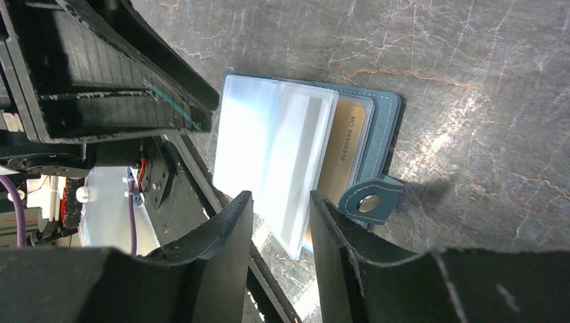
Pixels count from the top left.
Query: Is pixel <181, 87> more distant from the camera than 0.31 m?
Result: no
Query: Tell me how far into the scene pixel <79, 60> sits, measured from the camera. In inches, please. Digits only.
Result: 5.6
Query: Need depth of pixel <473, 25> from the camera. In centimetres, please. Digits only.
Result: 12.2
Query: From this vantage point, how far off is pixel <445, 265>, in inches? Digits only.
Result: 1.3
